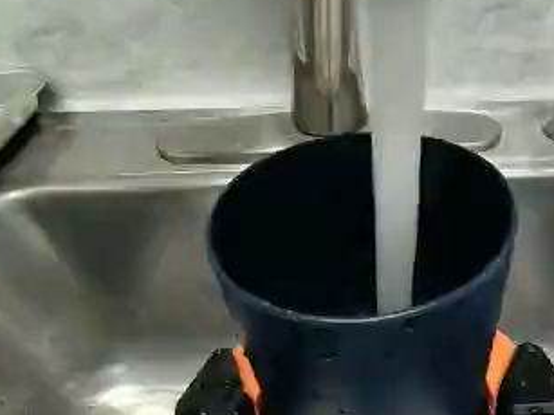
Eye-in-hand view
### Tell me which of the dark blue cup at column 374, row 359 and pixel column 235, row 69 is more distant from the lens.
Pixel column 235, row 69, by depth.

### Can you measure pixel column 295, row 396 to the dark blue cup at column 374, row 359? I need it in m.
I get 0.024 metres.

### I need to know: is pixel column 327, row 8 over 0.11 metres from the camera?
Yes

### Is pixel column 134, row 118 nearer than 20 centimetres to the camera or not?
No

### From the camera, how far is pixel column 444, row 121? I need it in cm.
33.1 centimetres or so.

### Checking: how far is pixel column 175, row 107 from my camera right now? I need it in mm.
I'd say 412 millimetres.

